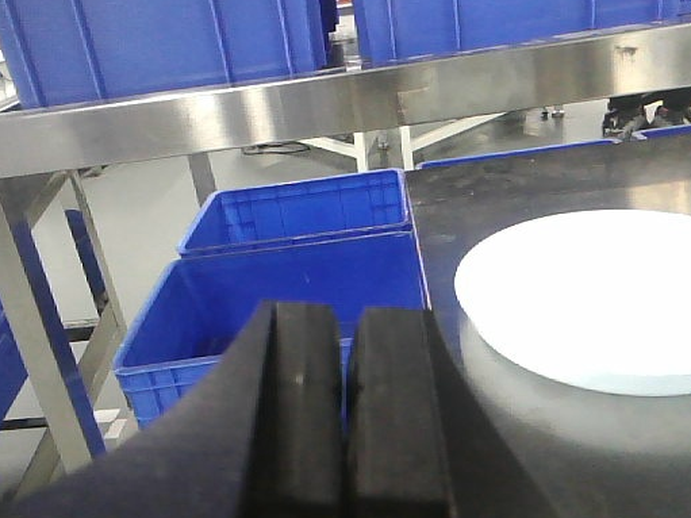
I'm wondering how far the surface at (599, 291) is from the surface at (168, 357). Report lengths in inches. My estimate is 29.7 in.
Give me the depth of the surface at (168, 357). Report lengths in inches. About 40.3 in.
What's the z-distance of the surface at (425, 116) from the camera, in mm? The surface at (425, 116) sits about 633 mm away.
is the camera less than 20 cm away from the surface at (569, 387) No.
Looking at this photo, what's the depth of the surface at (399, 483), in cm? Close to 7.5 cm.
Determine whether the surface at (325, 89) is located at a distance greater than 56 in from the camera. No.
